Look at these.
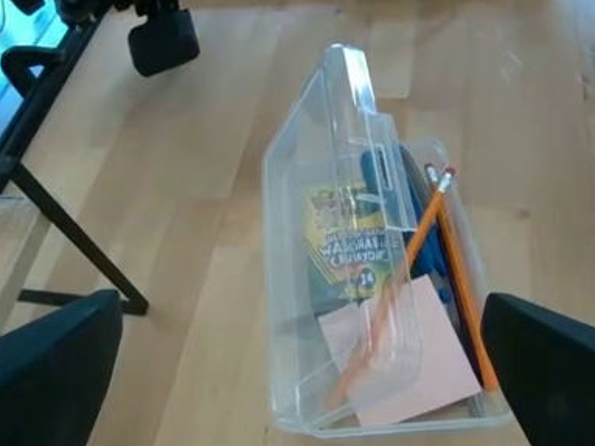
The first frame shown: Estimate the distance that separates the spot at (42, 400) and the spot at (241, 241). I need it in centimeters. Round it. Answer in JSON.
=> {"result_cm": 34}
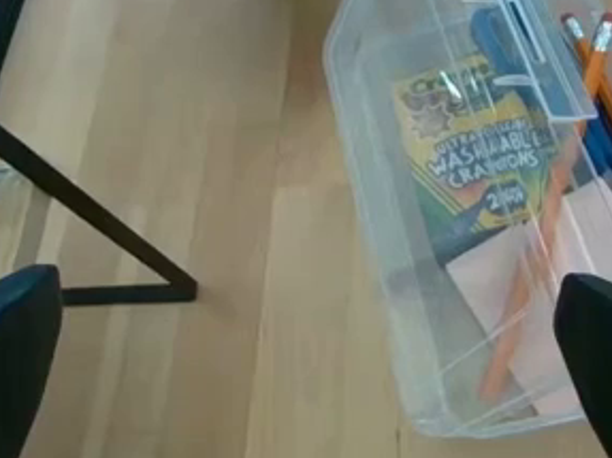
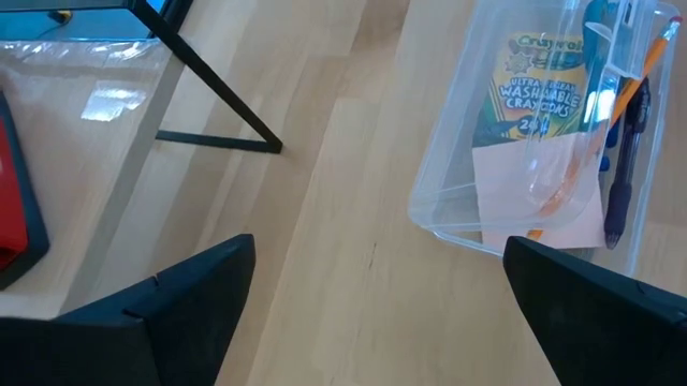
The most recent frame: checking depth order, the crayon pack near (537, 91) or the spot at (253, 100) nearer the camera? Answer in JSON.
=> {"result": "crayon pack near (537, 91)"}
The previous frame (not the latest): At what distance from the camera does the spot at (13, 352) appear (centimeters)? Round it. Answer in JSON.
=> {"result_cm": 9}
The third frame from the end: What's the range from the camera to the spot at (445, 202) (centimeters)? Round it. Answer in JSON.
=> {"result_cm": 40}
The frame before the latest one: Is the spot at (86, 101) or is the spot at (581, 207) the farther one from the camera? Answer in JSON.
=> {"result": "spot at (86, 101)"}
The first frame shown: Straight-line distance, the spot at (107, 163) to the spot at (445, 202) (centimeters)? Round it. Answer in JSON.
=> {"result_cm": 31}
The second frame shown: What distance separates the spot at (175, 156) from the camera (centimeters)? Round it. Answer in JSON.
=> {"result_cm": 43}
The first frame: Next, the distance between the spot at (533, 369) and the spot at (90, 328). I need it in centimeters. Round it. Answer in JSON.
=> {"result_cm": 8}
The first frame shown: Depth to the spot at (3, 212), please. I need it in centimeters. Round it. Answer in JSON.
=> {"result_cm": 27}
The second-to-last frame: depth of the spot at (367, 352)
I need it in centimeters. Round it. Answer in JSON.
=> {"result_cm": 35}
